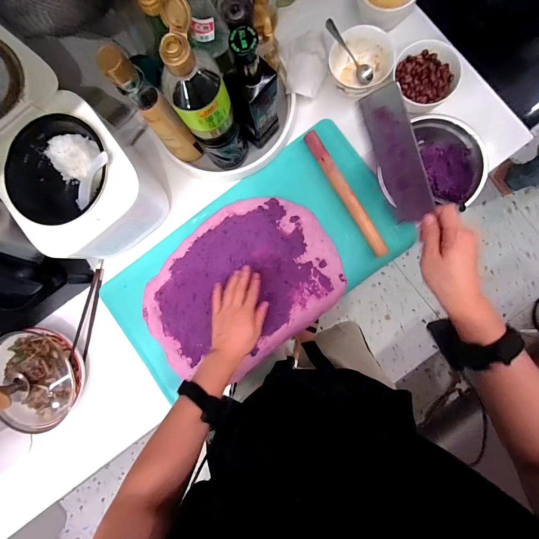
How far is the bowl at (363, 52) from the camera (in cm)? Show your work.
Opposite edges: (358, 25), (358, 98)
Real size ≈ 14.1 cm
Apparent size = 98 - 25 = 73 px
Focal length ≈ 270 px
Distance from the camera = focal length * real size / apparent size = 270 * 14.1 / 73 = 52.2 cm
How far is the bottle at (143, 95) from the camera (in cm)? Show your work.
Opposite edges: (101, 47), (197, 160)
Real size ≈ 24.1 cm
Apparent size = sqrt((197 - 101)^2 + (160 - 47)^2) = 148 px
Distance from the camera = focal length * real size / apparent size = 270 * 24.1 / 148 = 44.0 cm
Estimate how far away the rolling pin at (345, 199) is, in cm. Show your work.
Opposite edges: (307, 133), (384, 255)
Real size ≈ 28.5 cm
Apparent size = sqrt((384 - 307)^2 + (255 - 133)^2) = 144 px
Distance from the camera = focal length * real size / apparent size = 270 * 28.5 / 144 = 53.4 cm
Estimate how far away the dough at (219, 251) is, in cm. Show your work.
Opposite edges: (159, 344), (320, 224)
Real size ≈ 41.2 cm
Apparent size = sqrt((320 - 159)^2 + (344 - 224)^2) = 201 px
Distance from the camera = focal length * real size / apparent size = 270 * 41.2 / 201 = 55.3 cm
